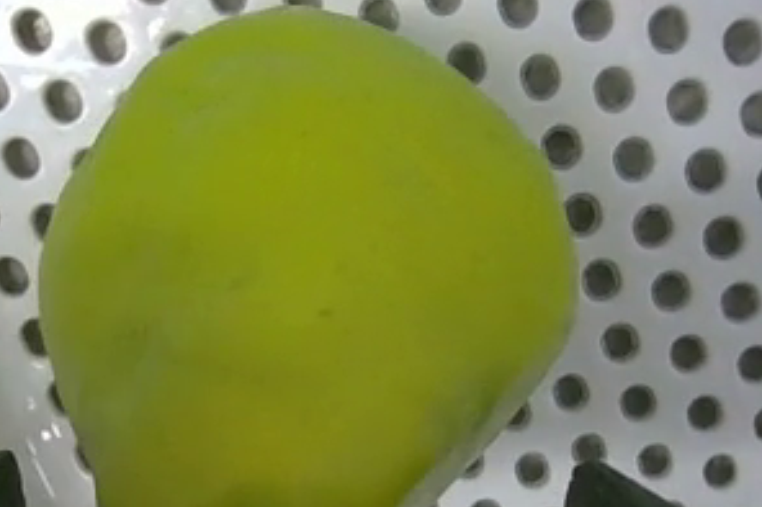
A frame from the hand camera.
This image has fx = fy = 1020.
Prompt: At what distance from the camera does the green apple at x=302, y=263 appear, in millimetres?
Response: about 112 mm

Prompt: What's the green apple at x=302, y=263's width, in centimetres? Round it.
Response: about 7 cm

